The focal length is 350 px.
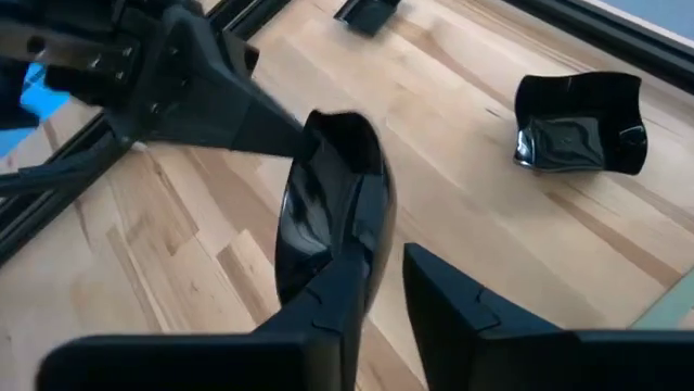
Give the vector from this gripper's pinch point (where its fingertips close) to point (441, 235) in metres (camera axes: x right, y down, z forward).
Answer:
(0.066, 0.015, 0.198)

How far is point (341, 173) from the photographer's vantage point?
0.489ft

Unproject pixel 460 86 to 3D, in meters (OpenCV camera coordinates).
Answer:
(0.107, -0.110, 0.351)

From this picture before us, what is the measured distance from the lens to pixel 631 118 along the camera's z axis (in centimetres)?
26.4

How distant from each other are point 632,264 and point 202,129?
0.30m

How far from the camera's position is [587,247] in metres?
0.27

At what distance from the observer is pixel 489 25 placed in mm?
364

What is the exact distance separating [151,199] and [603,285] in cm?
46.5

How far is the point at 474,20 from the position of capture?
0.37 metres

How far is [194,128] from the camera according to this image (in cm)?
16.1

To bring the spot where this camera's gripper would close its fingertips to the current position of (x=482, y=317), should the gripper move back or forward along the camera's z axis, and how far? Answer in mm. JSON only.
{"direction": "back", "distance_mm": 48}

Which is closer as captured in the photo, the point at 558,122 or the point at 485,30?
the point at 558,122

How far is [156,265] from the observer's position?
38.8 centimetres

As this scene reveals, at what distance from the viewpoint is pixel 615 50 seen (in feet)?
1.02

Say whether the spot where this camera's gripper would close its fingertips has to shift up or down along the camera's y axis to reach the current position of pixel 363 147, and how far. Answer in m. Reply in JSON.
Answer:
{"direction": "up", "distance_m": 0.039}

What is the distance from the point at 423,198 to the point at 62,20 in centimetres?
26.9

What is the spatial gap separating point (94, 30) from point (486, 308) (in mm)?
164

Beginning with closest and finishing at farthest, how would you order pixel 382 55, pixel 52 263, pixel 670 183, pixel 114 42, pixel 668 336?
pixel 668 336 < pixel 114 42 < pixel 670 183 < pixel 382 55 < pixel 52 263

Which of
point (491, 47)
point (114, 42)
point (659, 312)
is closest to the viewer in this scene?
point (114, 42)

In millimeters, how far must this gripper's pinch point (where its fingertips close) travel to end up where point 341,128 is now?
70

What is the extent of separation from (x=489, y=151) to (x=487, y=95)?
61 millimetres

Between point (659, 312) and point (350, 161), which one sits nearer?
point (350, 161)

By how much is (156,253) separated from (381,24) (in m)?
0.36

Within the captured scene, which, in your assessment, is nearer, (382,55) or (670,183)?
(670,183)

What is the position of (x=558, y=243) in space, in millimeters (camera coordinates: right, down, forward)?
(163, 38, 278)

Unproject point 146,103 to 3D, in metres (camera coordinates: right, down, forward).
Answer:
(-0.086, -0.039, 0.146)

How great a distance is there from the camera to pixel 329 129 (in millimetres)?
162
